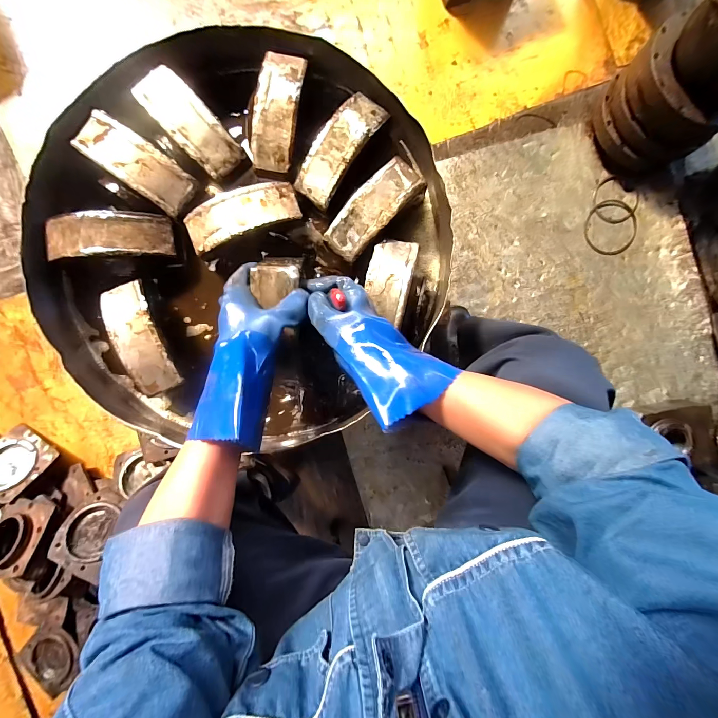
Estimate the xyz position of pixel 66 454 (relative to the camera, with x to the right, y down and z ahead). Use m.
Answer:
(-0.755, 0.246, 0.829)

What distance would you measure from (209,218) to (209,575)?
0.427m

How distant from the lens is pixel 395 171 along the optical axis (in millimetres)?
445

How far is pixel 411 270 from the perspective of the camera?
1.441 ft

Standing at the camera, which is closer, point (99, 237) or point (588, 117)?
point (99, 237)

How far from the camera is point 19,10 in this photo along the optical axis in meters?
0.831

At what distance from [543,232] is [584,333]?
0.279m

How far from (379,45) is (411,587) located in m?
1.176

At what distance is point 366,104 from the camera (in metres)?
0.448

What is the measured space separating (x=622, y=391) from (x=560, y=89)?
0.808 m

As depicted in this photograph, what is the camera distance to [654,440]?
9.59 inches

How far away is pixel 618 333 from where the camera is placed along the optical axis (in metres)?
0.821

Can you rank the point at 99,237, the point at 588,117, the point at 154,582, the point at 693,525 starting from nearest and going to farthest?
the point at 693,525 < the point at 154,582 < the point at 99,237 < the point at 588,117

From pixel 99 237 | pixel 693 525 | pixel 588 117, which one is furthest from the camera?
pixel 588 117

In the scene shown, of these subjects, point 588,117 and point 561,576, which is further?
point 588,117

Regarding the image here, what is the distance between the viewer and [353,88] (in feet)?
1.569

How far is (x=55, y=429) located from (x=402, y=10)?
1443 millimetres

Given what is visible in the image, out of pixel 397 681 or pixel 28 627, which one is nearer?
pixel 397 681

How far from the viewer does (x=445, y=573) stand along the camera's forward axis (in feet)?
0.757

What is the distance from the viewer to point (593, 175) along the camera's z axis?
81.6 cm

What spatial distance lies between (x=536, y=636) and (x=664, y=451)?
0.168 meters

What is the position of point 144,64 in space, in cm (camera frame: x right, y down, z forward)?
(-29.1, -39.8, 43.4)

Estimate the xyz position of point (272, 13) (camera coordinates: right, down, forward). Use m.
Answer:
(-0.226, -0.908, 0.844)
